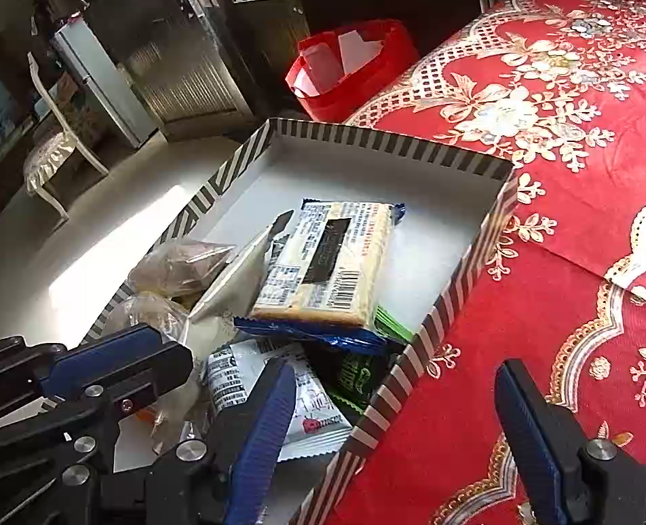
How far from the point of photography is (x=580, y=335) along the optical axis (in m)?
0.186

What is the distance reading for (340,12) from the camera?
719 millimetres

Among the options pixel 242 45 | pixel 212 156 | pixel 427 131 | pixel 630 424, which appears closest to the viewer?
pixel 630 424

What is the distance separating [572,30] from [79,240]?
256.1cm

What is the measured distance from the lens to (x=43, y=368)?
0.137m

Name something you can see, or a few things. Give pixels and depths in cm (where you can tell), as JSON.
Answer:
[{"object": "striped-rim cardboard box", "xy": [386, 140], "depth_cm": 28.6}, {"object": "pale pouch", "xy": [233, 276], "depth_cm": 22.5}, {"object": "white sachet", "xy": [250, 377]}, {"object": "cracker pack", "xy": [328, 262], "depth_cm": 21.8}, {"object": "red bag", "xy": [352, 65]}, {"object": "red floral cloth", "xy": [590, 187], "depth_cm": 23.3}]

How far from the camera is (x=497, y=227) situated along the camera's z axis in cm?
22.2

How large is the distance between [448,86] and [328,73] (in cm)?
44.5

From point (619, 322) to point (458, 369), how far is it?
3.64 inches

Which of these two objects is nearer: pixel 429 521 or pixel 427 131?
pixel 429 521

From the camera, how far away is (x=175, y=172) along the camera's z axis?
6.929 ft

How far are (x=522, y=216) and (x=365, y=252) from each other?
10.8 centimetres

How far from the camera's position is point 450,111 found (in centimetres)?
33.1

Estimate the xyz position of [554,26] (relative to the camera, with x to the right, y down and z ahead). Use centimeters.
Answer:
(24.6, -26.6, 35.9)

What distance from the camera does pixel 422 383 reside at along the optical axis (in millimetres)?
211

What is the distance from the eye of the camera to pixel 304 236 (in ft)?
0.793

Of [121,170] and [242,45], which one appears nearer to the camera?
[242,45]

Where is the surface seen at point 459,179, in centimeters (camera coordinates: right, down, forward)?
(8.8, -5.4, 25.8)
